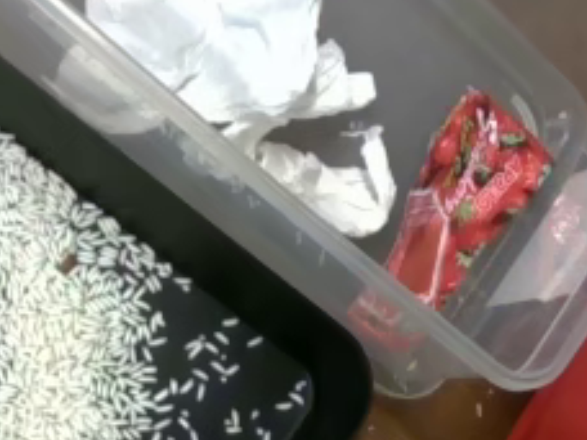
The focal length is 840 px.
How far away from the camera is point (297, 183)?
345 mm

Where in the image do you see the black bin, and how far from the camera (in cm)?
[289,397], 34.1 cm

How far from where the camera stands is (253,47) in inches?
13.43

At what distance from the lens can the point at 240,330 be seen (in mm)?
343

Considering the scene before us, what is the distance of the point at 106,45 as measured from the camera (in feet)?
0.827

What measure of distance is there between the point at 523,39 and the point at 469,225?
0.352 feet

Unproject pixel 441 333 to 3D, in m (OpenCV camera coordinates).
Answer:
(0.046, 0.035, 0.257)

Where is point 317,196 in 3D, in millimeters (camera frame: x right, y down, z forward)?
(11, -9, 347)

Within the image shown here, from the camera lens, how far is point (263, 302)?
0.329 meters

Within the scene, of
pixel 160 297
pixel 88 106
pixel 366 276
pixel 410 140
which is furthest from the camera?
pixel 410 140

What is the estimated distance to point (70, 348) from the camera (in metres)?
0.324

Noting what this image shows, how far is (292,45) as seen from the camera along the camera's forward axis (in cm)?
33.5

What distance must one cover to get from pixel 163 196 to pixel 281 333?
7.0cm

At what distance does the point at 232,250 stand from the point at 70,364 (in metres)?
0.071

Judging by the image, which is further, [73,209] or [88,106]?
[73,209]

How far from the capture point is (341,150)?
0.361 meters

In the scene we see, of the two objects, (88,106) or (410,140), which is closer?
(88,106)

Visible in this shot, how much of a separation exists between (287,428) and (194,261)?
0.075 metres
